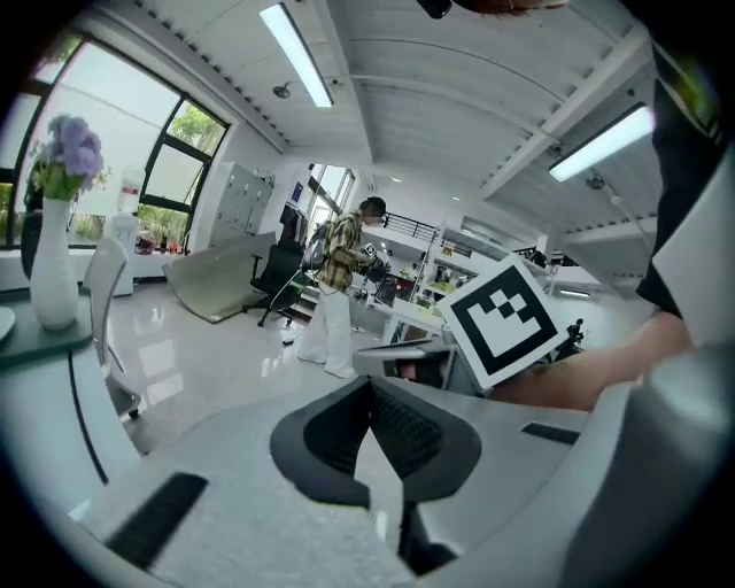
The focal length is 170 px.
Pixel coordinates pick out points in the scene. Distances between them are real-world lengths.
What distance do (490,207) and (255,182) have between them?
381.5 centimetres

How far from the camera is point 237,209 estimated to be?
6.837 feet

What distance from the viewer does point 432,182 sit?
2.471m

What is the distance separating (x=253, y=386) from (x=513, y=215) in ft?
13.250

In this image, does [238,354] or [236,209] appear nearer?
[238,354]

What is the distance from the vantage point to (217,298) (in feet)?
5.558

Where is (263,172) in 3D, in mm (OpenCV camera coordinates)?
(-1685, -1923, 2245)

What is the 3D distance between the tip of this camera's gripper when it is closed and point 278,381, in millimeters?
1387

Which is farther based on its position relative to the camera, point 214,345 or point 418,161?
point 418,161

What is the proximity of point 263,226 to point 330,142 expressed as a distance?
1.938m

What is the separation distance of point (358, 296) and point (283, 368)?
8.686ft

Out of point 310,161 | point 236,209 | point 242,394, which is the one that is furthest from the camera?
point 310,161

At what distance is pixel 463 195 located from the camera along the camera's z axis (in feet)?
7.961

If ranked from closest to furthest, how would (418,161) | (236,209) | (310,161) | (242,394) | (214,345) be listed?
(242,394) < (214,345) < (236,209) < (418,161) < (310,161)

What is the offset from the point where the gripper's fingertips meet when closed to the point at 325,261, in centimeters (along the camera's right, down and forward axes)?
(-32.9, -28.2, 118.3)

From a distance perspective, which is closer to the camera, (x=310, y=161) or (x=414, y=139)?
(x=414, y=139)

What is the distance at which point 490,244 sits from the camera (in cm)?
202.6

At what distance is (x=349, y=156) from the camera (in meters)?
2.604

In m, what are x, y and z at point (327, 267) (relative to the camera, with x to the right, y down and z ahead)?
(-0.302, -0.184, 1.292)

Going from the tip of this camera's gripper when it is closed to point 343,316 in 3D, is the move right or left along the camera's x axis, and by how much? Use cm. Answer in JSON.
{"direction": "left", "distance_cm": 20.2}

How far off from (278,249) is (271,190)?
1276 mm

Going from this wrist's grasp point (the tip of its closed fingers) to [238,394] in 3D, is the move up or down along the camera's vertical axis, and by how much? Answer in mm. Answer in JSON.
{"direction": "down", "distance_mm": 619}

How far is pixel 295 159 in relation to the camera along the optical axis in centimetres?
282.0

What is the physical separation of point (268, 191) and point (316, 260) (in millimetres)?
2325

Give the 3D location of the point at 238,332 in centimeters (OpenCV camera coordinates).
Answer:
(-130.7, 41.9, 149.7)

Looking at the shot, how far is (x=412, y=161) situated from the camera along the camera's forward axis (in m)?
2.416

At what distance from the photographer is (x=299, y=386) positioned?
1.179m
